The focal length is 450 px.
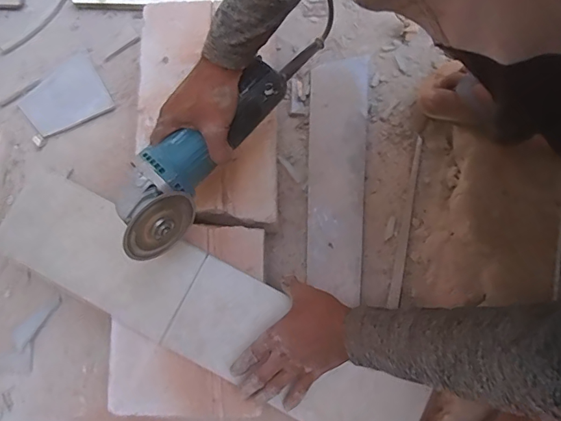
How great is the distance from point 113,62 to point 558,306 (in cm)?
69.6

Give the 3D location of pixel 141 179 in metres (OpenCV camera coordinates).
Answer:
(-0.148, -0.033, 0.478)

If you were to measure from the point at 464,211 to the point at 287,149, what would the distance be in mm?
271

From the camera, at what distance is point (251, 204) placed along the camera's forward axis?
24.15 inches

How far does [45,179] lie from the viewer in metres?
0.615

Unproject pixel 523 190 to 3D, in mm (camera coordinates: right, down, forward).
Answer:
(319, -26, 597)

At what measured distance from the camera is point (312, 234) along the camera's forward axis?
25.80 inches

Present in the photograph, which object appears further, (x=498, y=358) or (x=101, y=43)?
(x=101, y=43)

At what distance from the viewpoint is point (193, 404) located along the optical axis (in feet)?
1.862

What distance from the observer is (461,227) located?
1.975 feet

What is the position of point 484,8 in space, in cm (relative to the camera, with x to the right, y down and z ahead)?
(12.6, -12.5, 28.1)

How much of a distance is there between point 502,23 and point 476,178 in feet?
1.145

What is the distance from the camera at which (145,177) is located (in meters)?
0.479

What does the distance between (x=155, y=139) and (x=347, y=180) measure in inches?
11.74

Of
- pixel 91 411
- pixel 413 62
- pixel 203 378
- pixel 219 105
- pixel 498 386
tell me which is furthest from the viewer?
pixel 413 62

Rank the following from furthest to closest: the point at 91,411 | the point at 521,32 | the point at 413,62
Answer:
the point at 413,62 > the point at 91,411 > the point at 521,32

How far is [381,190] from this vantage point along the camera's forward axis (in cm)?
67.7

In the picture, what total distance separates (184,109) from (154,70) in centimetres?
22.0

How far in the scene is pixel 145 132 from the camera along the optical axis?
2.055 ft

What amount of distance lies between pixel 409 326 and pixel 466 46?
23.5cm

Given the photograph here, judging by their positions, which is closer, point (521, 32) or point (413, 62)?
point (521, 32)

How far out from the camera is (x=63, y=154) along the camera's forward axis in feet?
2.290

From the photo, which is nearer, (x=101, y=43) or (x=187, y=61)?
(x=187, y=61)
